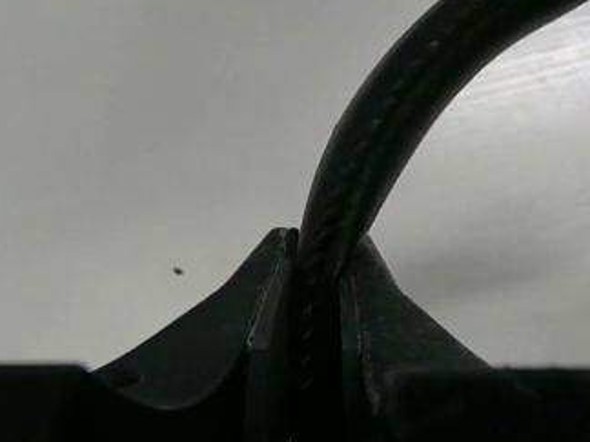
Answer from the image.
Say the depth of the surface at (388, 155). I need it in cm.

11.8

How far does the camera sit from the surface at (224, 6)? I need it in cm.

37.2

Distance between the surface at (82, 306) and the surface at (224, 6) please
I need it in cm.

17.2

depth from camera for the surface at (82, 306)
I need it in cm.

37.7

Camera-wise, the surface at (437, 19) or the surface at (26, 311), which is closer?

surface at (437, 19)

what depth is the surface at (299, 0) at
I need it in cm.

36.5

